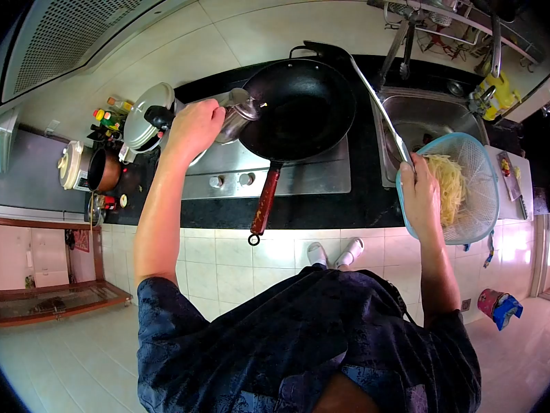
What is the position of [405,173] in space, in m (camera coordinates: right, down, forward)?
(0.215, -0.054, 0.298)

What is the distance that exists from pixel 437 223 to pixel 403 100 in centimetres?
59.7

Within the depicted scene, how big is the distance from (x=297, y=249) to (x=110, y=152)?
132.8cm

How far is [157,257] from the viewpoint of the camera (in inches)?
11.19

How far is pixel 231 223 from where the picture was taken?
701mm

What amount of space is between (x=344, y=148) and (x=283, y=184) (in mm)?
224

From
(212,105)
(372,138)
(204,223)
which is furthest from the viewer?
(204,223)

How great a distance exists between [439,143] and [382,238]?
34.72 inches

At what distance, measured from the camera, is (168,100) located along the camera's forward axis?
1.732ft

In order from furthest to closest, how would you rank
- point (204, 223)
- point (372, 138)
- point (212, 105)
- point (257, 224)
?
point (204, 223)
point (372, 138)
point (257, 224)
point (212, 105)

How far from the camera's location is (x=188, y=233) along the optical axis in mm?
1582

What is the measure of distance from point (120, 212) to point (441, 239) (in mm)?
1259

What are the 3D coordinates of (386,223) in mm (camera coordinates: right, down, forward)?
(338, 51, 574)

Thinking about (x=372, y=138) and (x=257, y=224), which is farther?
(x=372, y=138)

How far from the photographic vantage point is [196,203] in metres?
0.724

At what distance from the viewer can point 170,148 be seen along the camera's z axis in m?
0.286

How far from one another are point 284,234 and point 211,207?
2.757ft

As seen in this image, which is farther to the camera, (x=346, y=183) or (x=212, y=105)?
(x=346, y=183)

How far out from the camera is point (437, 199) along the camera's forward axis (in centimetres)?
27.3

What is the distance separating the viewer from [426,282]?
1.011 feet

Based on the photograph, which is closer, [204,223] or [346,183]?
[346,183]

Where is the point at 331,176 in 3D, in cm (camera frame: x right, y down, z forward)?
(17.2, -9.2, 62.1)

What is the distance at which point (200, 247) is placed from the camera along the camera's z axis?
1.543m
